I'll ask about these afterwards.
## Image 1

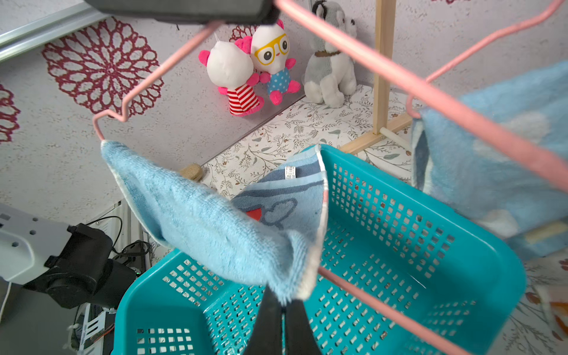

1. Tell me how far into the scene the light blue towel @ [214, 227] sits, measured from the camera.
0.124 metres
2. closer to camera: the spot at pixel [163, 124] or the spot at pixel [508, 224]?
the spot at pixel [508, 224]
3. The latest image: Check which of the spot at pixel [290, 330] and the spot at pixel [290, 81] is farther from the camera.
the spot at pixel [290, 81]
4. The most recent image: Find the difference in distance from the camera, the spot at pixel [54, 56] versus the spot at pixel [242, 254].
0.299 metres
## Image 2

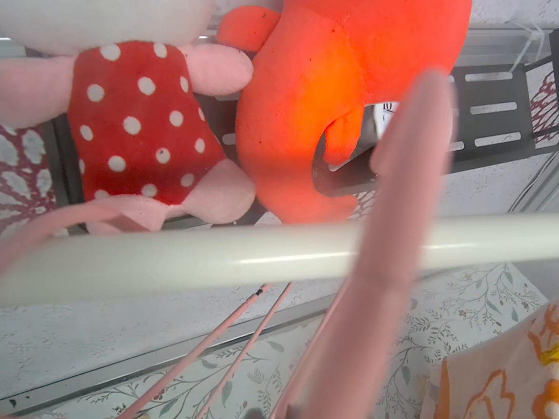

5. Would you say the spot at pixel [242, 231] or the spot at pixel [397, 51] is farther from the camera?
the spot at pixel [397, 51]
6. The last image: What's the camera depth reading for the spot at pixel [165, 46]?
0.183 metres
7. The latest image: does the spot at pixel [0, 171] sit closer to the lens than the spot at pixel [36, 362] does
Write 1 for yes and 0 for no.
1
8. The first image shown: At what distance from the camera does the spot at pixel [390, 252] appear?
0.280 metres
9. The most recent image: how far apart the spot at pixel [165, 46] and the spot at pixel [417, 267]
0.166 metres
